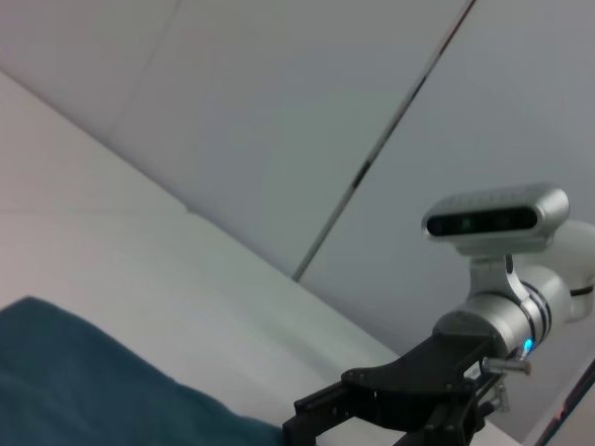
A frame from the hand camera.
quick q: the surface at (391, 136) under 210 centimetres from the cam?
yes
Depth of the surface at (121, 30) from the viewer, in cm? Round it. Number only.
96
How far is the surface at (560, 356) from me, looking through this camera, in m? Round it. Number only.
0.80
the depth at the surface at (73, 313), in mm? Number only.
478
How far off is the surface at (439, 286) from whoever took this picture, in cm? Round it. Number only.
84
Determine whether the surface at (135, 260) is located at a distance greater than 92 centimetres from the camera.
no
